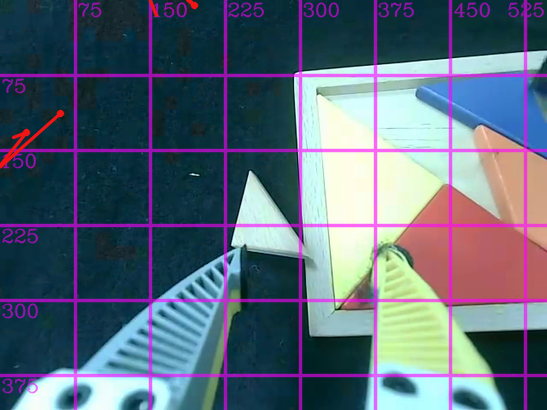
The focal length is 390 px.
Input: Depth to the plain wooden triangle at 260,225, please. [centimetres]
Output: about 15.9 centimetres
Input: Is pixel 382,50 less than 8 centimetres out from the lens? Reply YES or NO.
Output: NO
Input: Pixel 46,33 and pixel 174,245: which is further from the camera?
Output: pixel 46,33
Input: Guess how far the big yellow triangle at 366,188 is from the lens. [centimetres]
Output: about 16.3 centimetres
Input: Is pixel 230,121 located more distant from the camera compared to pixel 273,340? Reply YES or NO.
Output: YES
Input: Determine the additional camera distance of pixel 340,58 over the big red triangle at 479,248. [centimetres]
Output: about 4.2 centimetres
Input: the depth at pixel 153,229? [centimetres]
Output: about 17.1 centimetres
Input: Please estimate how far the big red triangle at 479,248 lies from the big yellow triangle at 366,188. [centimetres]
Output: about 4.8 centimetres
